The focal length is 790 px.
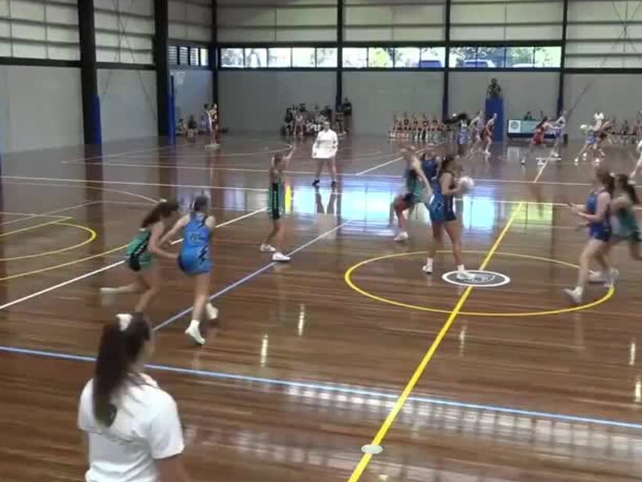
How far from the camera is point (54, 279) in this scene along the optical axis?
1193 cm

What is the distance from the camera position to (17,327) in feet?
31.5

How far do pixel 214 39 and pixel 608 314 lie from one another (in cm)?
4012

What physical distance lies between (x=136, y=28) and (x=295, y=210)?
83.4 ft

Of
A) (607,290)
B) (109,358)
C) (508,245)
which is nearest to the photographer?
(109,358)

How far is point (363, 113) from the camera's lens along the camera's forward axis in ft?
148

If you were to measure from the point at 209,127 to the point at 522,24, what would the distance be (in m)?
18.0

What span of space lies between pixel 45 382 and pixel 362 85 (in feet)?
127

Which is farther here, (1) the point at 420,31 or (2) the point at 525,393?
(1) the point at 420,31

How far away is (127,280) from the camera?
11829mm

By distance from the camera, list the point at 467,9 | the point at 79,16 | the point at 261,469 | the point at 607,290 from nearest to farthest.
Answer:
1. the point at 261,469
2. the point at 607,290
3. the point at 79,16
4. the point at 467,9

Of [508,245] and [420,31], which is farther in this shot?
[420,31]

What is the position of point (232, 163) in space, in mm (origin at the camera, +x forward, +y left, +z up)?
(28775, 3206, 2831)

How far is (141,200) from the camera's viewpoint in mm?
19700

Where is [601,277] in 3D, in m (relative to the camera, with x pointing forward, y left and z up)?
(11.82, -4.26, -0.55)

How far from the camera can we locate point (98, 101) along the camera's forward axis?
36854mm

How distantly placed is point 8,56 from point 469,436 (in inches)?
1195

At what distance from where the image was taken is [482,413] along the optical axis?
7101 millimetres

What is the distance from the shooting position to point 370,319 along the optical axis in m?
9.98

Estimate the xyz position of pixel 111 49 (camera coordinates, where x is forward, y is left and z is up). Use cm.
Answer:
(3833, 1015, 927)

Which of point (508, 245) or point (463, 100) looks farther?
point (463, 100)

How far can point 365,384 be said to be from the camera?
782 cm

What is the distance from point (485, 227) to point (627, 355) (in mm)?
7645
